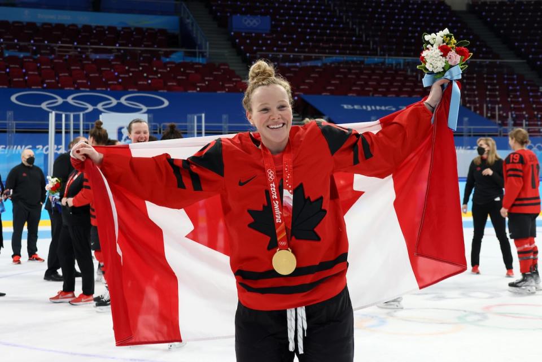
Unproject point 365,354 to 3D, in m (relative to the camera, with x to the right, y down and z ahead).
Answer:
(0.62, 1.15, 3.90)

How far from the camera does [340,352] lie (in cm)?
205

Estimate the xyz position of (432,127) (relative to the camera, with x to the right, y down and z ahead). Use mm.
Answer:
(761, -250, 2783)

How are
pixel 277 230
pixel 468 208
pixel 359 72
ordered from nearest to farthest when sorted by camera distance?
1. pixel 277 230
2. pixel 468 208
3. pixel 359 72

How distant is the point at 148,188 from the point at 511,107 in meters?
21.6

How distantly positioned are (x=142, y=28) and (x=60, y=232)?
18.7 metres

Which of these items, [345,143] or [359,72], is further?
[359,72]

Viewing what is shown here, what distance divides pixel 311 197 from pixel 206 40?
20.9 m

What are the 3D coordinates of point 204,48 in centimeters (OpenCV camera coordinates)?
(-250, -494, 2205)

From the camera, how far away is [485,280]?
6.45 m

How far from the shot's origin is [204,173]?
220 cm

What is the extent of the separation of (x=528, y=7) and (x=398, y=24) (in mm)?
7028

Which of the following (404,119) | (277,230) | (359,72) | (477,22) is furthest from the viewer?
(477,22)

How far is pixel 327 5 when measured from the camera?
27266 millimetres

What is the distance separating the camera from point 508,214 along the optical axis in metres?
6.00

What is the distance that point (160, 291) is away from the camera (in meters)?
2.68

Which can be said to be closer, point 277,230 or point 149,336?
point 277,230

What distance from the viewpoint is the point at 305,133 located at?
2.16 m

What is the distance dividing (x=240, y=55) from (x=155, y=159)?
21159mm

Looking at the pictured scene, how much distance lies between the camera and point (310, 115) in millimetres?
19078

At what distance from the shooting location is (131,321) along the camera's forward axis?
255cm

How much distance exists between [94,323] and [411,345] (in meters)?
2.53

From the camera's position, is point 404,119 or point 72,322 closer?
point 404,119
